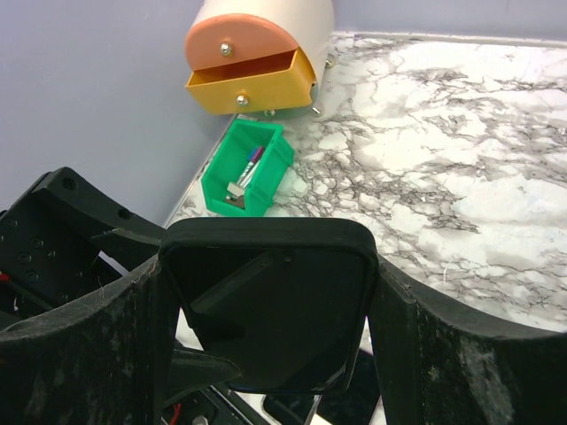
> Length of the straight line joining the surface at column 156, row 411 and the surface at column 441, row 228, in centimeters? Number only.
47.3
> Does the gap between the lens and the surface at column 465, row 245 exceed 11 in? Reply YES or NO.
YES
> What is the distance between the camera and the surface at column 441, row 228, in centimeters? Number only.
50.0
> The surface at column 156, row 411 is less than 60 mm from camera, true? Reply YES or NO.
NO
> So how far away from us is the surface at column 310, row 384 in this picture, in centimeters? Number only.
18.0
